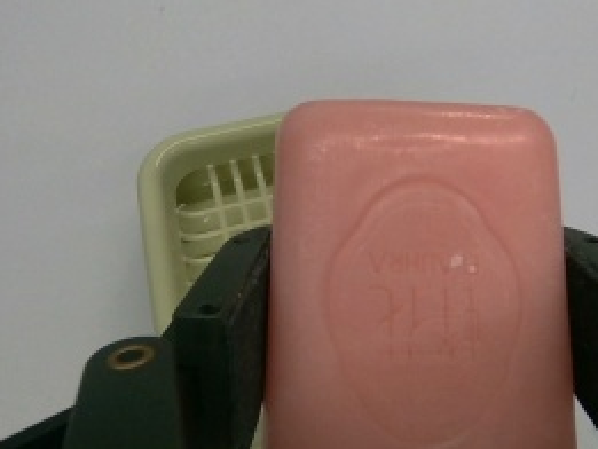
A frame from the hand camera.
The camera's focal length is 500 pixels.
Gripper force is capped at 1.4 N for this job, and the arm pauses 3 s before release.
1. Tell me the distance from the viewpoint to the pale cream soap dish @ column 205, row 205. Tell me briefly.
19.6 cm from the camera.
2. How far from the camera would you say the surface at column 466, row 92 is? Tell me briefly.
About 23.5 cm.
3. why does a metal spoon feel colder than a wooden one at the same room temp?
Metal conducts heat away from your hand faster than wood does.
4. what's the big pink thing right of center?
a bar of soap
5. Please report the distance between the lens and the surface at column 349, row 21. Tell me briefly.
Maybe 25.9 cm.
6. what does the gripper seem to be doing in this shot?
picking or placing a soap bar
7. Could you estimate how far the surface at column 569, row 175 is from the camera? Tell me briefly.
I'd say 21.1 cm.
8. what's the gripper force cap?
1.4 N
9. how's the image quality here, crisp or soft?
a bit soft and grainy
